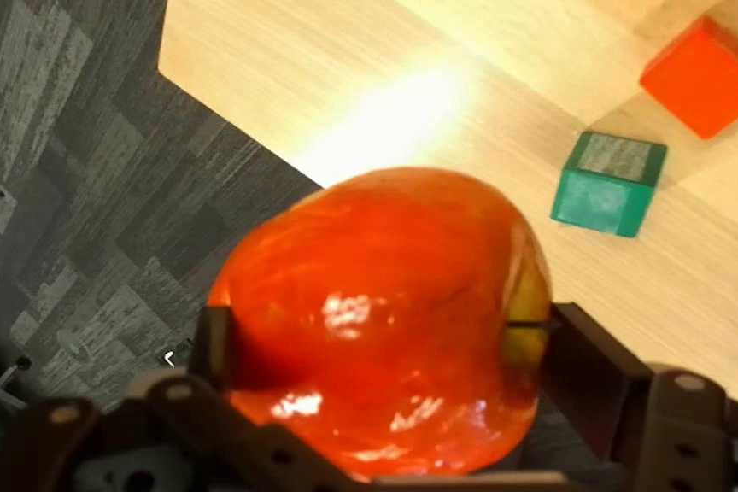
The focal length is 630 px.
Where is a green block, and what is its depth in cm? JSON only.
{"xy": [616, 163], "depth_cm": 27.1}
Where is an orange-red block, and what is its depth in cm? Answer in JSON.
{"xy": [707, 78], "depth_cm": 24.2}
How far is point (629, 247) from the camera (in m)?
0.319
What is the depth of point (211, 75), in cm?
38.9
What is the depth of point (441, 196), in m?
0.143
